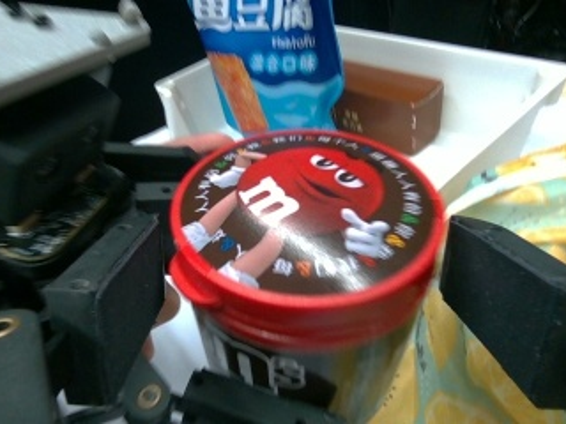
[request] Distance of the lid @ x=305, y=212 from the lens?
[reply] Approx. 9.6 cm
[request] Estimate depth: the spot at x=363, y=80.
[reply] Approx. 36.7 cm
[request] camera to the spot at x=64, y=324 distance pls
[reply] Approx. 7.2 cm
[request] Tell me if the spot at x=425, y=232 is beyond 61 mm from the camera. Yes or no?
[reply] Yes
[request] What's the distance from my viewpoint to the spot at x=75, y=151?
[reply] Approx. 8.4 cm
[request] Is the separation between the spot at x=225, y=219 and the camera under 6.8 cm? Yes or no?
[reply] No
